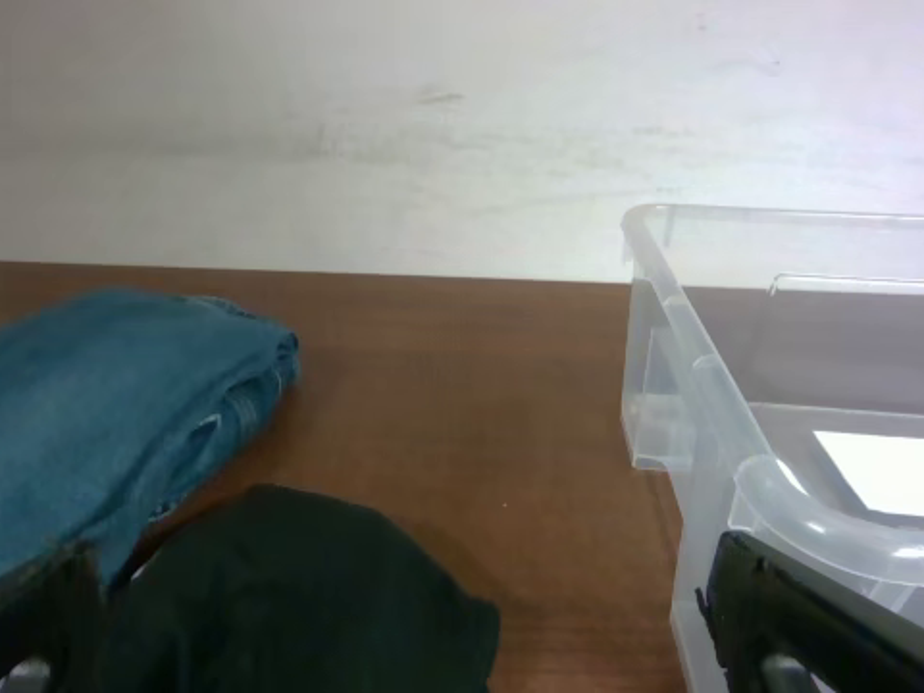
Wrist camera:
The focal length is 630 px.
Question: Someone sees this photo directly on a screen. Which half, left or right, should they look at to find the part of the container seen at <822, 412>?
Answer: right

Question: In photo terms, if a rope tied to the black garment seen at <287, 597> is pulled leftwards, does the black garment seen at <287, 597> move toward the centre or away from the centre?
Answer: away from the centre

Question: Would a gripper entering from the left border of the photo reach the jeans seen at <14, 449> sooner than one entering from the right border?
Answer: yes

